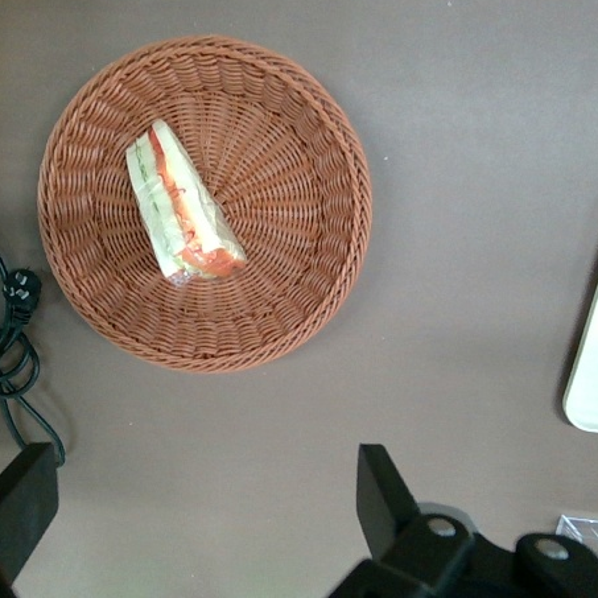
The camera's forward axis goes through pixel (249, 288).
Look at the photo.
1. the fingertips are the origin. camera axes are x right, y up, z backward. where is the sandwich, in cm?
[-4.0, 11.7, -23.9]
